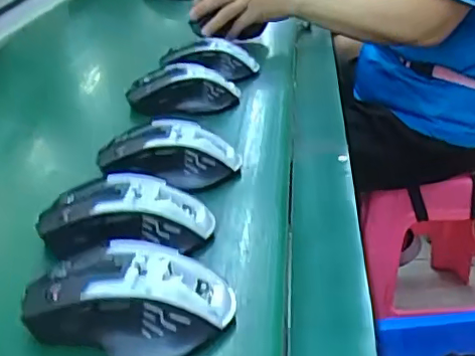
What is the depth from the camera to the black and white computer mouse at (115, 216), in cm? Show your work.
Edges: (36, 224), (215, 216)
Physical size parallel to the image plane ~ 12.6 cm
Apparent size = sqrt((215 - 36)**2 + (224 - 216)**2) = 179 px
Focal length ~ 580 px
Depth = focal length * physical size / apparent size = 580 * 12.6 / 179 = 40.8 cm
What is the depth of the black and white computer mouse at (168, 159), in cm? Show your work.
Edges: (108, 143), (239, 170)
Physical size parallel to the image plane ~ 11.3 cm
Apparent size = sqrt((239 - 108)**2 + (170 - 143)**2) = 134 px
Depth = focal length * physical size / apparent size = 580 * 11.3 / 134 = 48.9 cm
